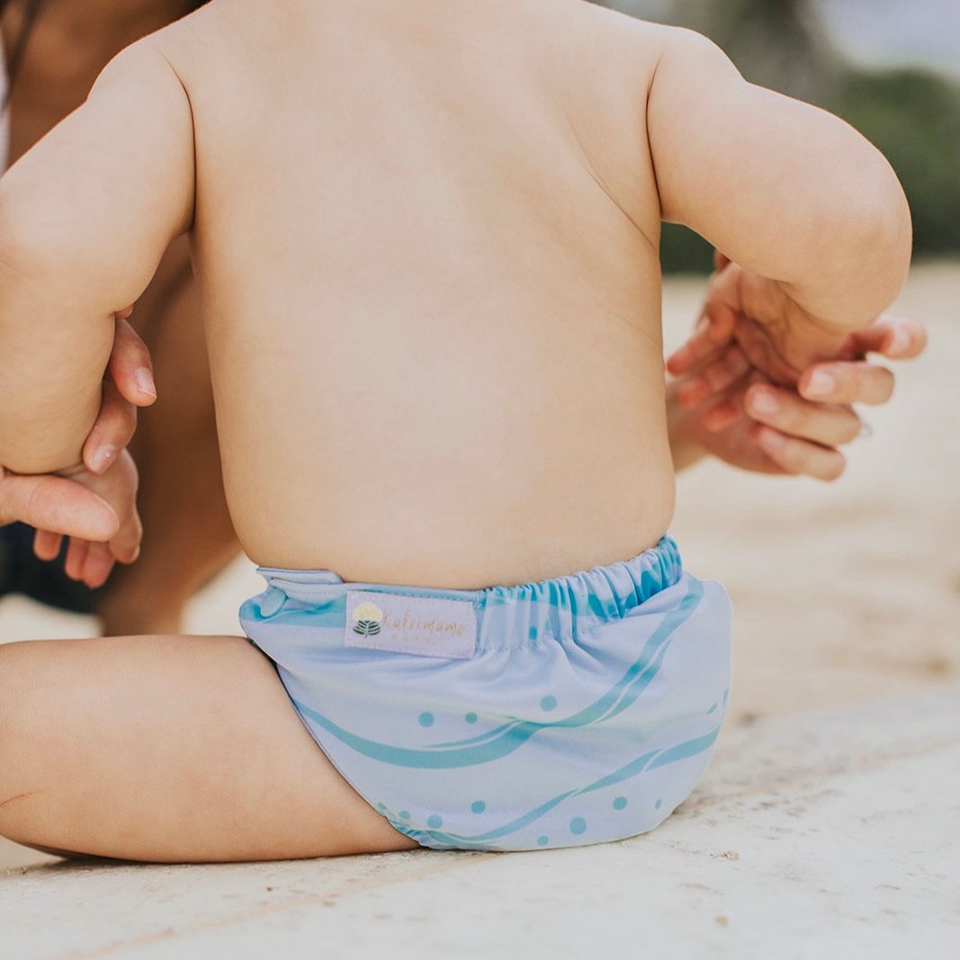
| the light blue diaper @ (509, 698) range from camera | 74.1 cm |
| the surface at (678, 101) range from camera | 77.9 cm |
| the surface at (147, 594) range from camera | 108.2 cm |
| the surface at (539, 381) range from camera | 76.3 cm |
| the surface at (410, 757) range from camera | 75.0 cm |
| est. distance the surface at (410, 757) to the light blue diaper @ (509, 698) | 4.8 cm |
